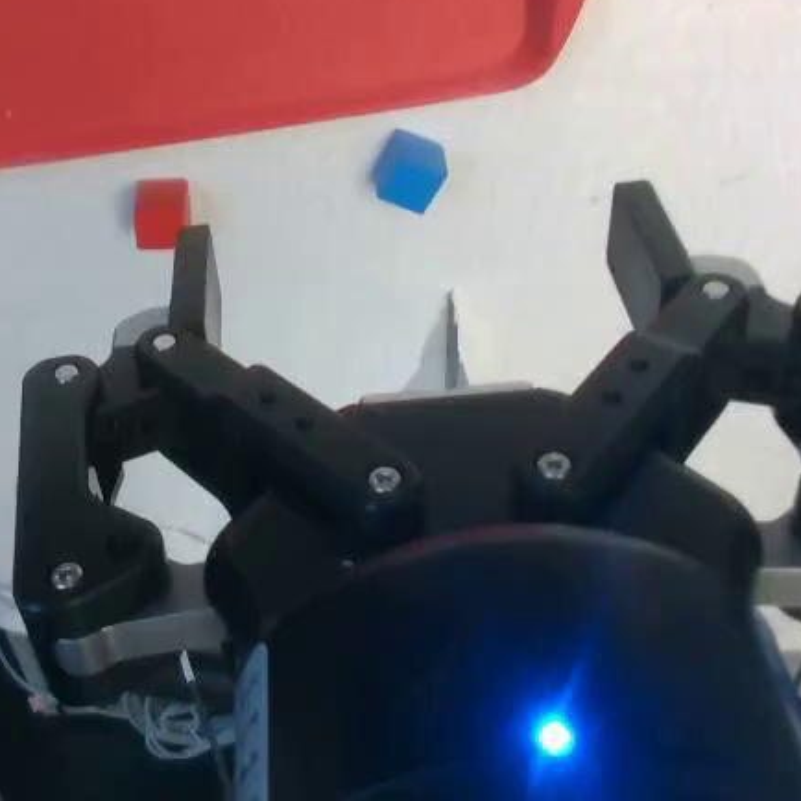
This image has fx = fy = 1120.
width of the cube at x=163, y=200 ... 1.2 inches.
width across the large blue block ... 1.4 inches.
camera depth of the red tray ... 23.0 inches.
